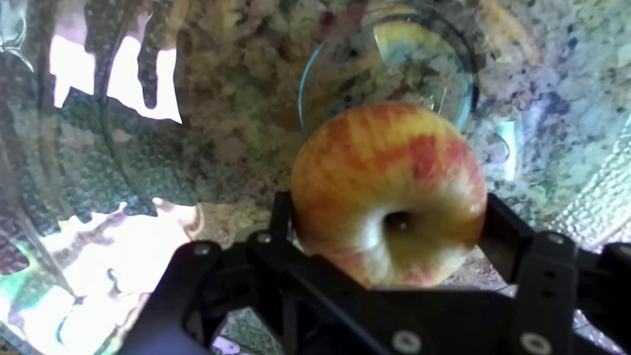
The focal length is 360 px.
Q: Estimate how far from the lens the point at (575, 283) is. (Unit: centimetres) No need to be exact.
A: roughly 9 cm
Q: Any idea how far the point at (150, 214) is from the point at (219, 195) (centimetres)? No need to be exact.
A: roughly 4 cm
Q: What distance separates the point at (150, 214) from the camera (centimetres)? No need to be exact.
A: roughly 21 cm
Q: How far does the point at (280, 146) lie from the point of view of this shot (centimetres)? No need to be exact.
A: roughly 19 cm
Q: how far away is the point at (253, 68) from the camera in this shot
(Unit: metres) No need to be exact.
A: roughly 0.17 m
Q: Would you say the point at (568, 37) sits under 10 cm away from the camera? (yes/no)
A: no
